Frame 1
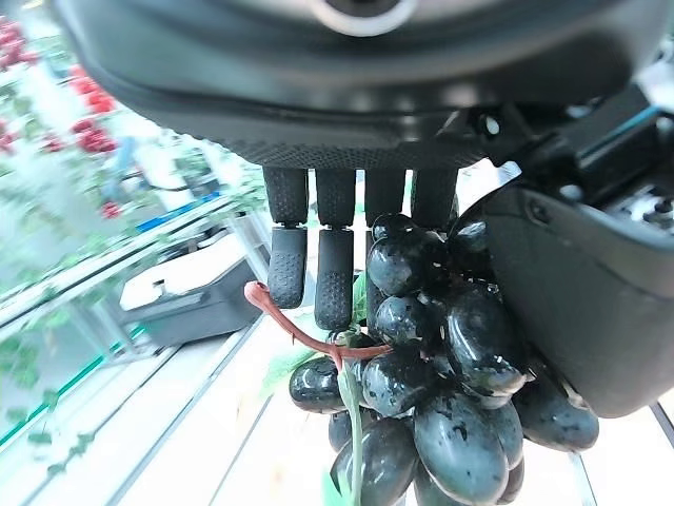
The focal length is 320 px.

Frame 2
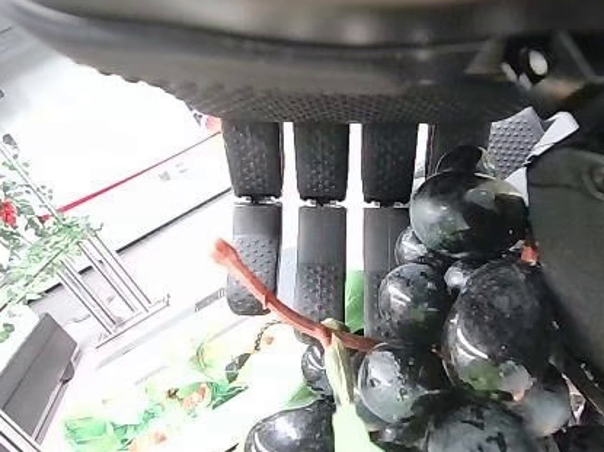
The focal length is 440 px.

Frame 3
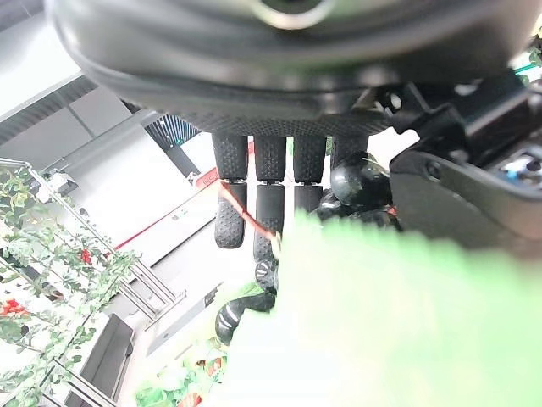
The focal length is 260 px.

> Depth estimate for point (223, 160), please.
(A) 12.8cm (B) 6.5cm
A
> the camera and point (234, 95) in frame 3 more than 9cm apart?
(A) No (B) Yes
A
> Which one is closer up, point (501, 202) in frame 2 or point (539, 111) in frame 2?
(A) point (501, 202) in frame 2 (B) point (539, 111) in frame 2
B
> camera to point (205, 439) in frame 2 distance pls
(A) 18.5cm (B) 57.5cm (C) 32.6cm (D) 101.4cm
B
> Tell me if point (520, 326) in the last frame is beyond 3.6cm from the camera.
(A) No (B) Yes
B
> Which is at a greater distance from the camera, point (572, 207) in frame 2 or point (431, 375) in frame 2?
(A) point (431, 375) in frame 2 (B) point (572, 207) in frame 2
A
